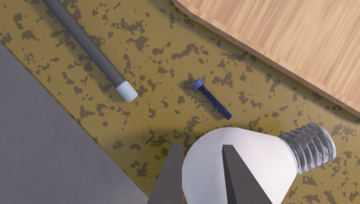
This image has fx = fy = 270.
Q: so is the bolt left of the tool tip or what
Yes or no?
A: No.
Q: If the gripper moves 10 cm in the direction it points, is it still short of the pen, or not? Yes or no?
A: No.
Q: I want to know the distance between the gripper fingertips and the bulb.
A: 3.7 cm.
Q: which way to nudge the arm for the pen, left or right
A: Left.
